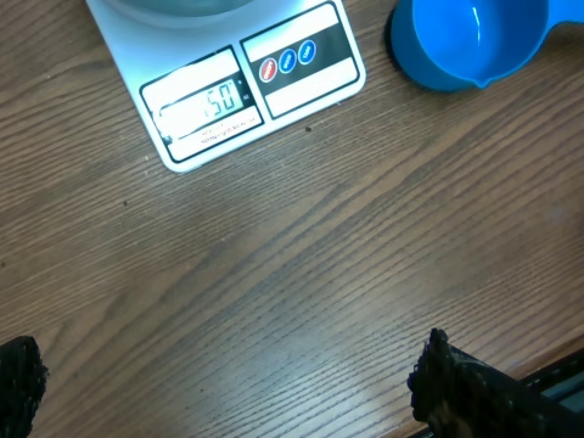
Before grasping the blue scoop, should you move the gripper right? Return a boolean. true
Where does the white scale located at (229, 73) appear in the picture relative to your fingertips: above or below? above
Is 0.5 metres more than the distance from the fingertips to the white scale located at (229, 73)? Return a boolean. true
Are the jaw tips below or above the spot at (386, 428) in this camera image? above
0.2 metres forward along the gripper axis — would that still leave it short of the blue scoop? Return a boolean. true
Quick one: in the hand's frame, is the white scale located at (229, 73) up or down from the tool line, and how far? up 0.044 metres
